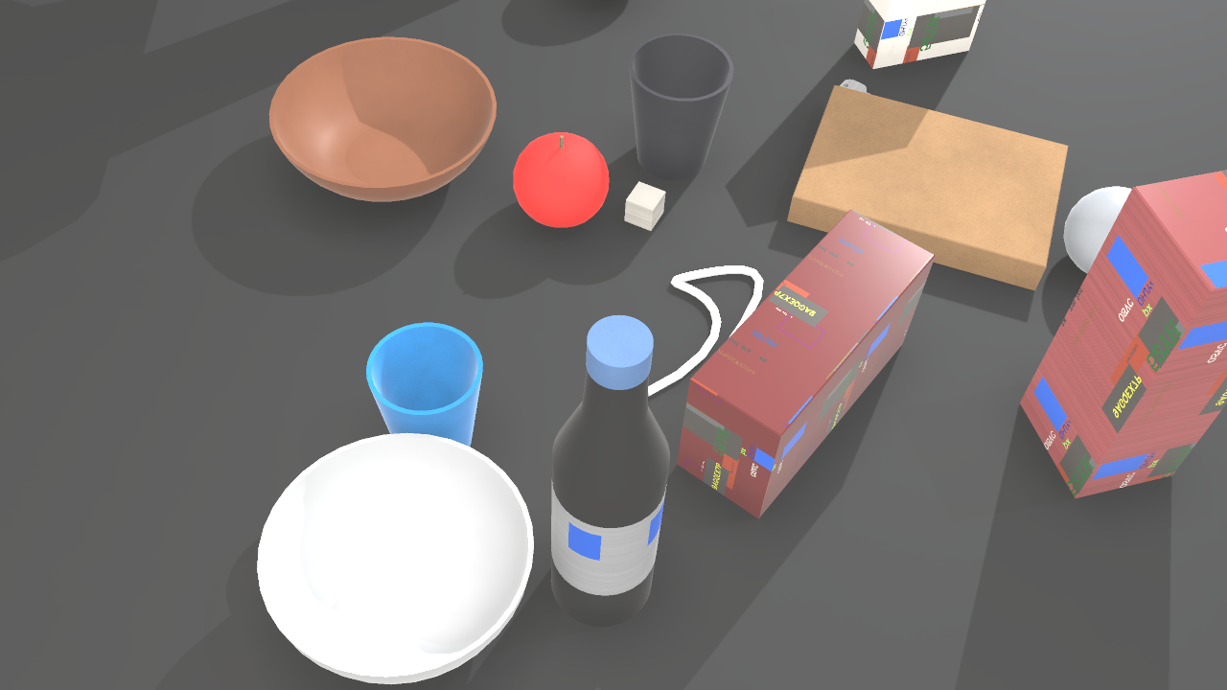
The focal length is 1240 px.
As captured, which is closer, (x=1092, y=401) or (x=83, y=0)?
(x=1092, y=401)

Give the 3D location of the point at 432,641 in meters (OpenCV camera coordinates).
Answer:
(-0.103, 0.169, 0.702)

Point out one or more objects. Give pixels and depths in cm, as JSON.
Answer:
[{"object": "cup", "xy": [427, 380], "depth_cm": 78.4}]

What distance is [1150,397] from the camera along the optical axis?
701mm

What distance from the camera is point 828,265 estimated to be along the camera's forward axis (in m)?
0.78

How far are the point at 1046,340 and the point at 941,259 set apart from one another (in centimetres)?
9.4

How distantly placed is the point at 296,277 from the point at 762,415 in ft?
1.19

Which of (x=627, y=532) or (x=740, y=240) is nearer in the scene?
(x=627, y=532)

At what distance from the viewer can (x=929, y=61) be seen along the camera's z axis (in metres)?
1.05

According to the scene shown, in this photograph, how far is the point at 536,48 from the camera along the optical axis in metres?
1.04

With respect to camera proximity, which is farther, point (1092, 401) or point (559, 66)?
point (559, 66)

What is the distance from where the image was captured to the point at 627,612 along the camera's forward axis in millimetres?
713

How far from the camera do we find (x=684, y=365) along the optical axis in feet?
2.73

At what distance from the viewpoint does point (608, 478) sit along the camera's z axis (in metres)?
0.60

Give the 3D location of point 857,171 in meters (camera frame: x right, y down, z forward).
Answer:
(0.183, -0.130, 0.924)

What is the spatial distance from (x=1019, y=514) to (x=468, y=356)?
35.9 cm

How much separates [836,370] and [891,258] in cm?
10.1

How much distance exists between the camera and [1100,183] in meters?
0.97
